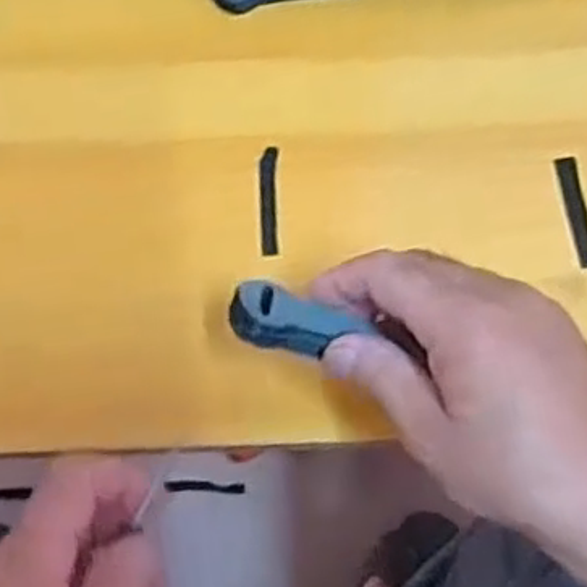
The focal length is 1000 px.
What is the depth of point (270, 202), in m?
0.510
